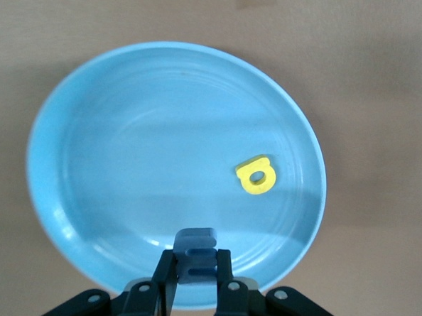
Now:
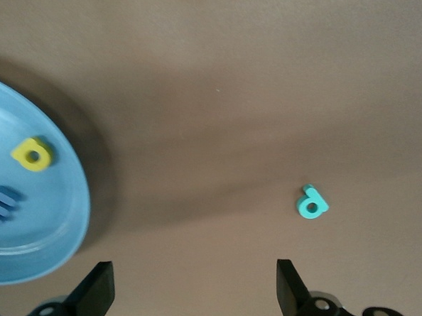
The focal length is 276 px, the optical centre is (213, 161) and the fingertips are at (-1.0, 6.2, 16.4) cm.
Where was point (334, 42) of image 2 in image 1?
out of view
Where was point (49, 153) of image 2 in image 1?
[275, 175]
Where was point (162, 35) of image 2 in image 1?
out of view
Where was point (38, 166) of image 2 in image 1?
[258, 189]
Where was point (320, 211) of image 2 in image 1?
out of view
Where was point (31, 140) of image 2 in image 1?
[265, 158]
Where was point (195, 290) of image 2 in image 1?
out of view
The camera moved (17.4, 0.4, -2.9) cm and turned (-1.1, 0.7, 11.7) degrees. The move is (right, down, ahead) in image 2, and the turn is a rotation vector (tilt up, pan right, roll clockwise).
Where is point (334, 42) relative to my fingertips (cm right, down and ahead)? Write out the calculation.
In image 1: out of view, so can't triangulate
Estimated depth ≈ 20.2 cm
Right of the camera = (x - centre x) · depth / focal length = (334 - 213) · 20.2 / 276 = 8.9 cm
Down from the camera = (y - centre y) · depth / focal length = (42 - 161) · 20.2 / 276 = -8.7 cm
Offset = (right, down, depth) - fingertips = (8.9, -8.7, 20.2) - (-1.0, 6.2, 16.4) = (9.9, -14.9, 3.8) cm
Between the fingers? no
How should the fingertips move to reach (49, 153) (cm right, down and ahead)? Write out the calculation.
In image 1: (275, 175)
Lens distortion: small
Without the rotation = (275, 175) rotated by (1.1, -0.7, -11.7) degrees = (272, 157)
Disparity in x = 272 - 49 = 223 px
Pixels from centre = 272 - 213 = 59 px
Depth = (focal length · move right - pixels from centre · move ahead) / disparity = (276 · 17.4 - 59 · (-2.9)) / 223 = (4802.4 - (-171.1)) / 223 = 4973.5 / 223 = 22.3 cm
Right of the camera ≈ -13.4 cm
Down from the camera ≈ -0.7 cm
Offset = (right, down, depth) - fingertips = (-13.4, -0.7, 22.3) - (-1.0, 6.2, 16.4) = (-12.4, -6.9, 5.9) cm
Between the fingers? no
